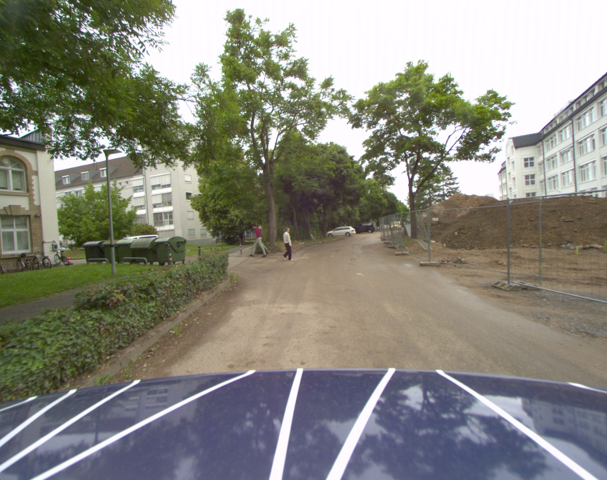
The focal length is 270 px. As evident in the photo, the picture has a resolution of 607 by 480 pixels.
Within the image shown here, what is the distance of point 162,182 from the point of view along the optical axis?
4451 centimetres

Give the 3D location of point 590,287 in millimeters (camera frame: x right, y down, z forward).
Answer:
(6640, 1091, 6388)

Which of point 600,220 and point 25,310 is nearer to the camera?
point 25,310

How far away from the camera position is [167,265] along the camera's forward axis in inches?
503

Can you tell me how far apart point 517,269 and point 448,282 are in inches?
128

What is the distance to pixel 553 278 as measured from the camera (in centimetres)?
734

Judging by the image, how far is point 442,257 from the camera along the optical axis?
484 inches

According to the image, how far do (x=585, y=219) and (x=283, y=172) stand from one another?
16493 mm

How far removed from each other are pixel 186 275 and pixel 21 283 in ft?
28.4

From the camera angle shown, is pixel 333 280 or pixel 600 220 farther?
pixel 600 220

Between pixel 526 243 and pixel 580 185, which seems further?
pixel 580 185

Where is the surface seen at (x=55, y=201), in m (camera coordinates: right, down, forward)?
(-15.91, -2.50, 17.21)

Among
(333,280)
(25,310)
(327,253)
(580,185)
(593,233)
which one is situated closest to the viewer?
(25,310)

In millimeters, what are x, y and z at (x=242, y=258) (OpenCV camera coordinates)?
(-3740, 1113, 16570)

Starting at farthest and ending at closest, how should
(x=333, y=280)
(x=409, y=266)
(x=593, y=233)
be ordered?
(x=593, y=233) > (x=409, y=266) > (x=333, y=280)

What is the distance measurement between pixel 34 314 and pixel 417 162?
18.9 meters

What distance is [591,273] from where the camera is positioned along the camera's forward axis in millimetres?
7682

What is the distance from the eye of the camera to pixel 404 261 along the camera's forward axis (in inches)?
482

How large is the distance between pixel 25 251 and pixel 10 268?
4.95 feet

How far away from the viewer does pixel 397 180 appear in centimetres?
2071

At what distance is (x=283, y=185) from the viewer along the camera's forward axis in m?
18.5

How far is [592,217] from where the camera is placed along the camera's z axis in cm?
1220

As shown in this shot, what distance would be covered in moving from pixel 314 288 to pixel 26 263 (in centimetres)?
1715
